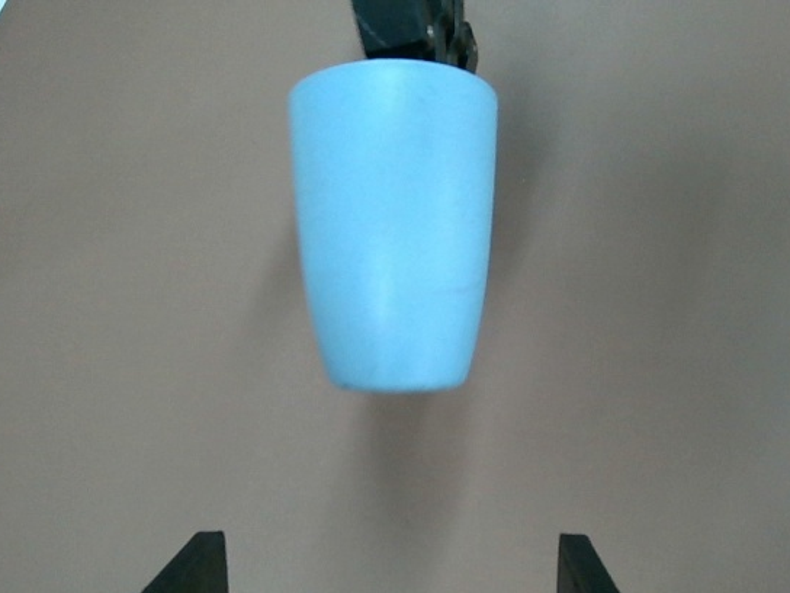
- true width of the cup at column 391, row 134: 7.5 centimeters.
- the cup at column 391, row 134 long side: 11.9 centimeters.
